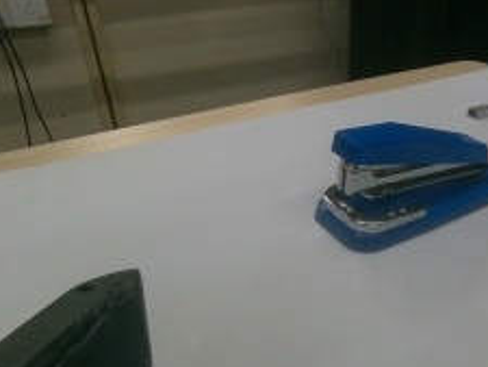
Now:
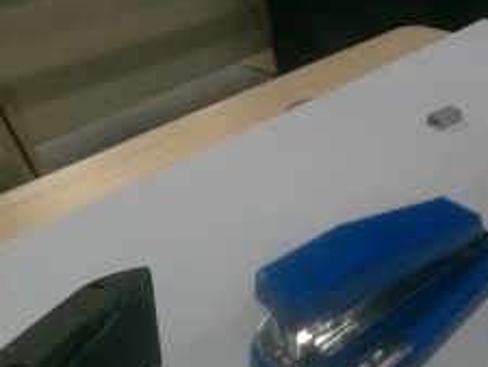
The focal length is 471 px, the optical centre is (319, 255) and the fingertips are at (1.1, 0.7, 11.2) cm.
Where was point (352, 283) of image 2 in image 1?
[393, 147]
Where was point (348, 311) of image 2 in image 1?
[387, 176]
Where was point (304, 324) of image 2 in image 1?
[360, 165]
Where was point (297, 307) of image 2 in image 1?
[357, 148]
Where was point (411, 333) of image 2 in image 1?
[426, 206]
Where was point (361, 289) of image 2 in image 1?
[397, 154]
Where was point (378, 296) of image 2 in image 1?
[408, 177]
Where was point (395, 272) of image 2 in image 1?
[421, 156]
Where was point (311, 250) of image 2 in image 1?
[369, 128]
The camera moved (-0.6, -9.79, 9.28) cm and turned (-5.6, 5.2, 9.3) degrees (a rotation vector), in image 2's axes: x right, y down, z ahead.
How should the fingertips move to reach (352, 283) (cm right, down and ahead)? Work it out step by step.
Match in image 1: (393, 147)
Lens distortion: small
Corrected for the turn = (393, 147) rotated by (5.6, -5.2, -9.3) degrees = (329, 91)
Parallax in y = 91 − 283 = -192 px
Pixels from centre = 91 − 255 = -164 px
Depth = (focal length × move down − pixels from centre × move ahead) ÷ parallax = (471 × (-9.79) − (-164) × 9.28) ÷ (-192) = (-4611.09 − (-1521.92)) ÷ (-192) = -3089.17 ÷ (-192) = 16.1 cm
Right of the camera = (x − centre x) × depth ÷ focal length = (352 − 319) × 16.1 ÷ 471 = 1.1 cm
Down from the camera = (y − centre y) × depth ÷ focal length = (283 − 255) × 16.1 ÷ 471 = 1.0 cm
From the fingertips = (right, down, depth) − fingertips = (1.1, 1.0, 16.1) − (1.1, 0.7, 11.2) = (0.0, 0.3, 4.9) cm
Would the fingertips close on that exact spot? no
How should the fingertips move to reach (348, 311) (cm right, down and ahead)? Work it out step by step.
Match in image 1: (387, 176)
Lens distortion: small
Corrected for the turn = (387, 176) rotated by (5.6, -5.2, -9.3) degrees = (327, 122)
Parallax in y = 122 − 311 = -189 px
Pixels from centre = 122 − 255 = -133 px
Depth = (focal length × move down − pixels from centre × move ahead) ÷ parallax = (471 × (-9.79) − (-133) × 9.28) ÷ (-189) = (-4611.09 − (-1234.24)) ÷ (-189) = -3376.85 ÷ (-189) = 17.9 cm
Right of the camera = (x − centre x) × depth ÷ focal length = (348 − 319) × 17.9 ÷ 471 = 1.1 cm
Down from the camera = (y − centre y) × depth ÷ focal length = (311 − 255) × 17.9 ÷ 471 = 2.1 cm
From the fingertips = (right, down, depth) − fingertips = (1.1, 2.1, 17.9) − (1.1, 0.7, 11.2) = (0.0, 1.4, 6.7) cm
Would the fingertips close on that exact spot? no
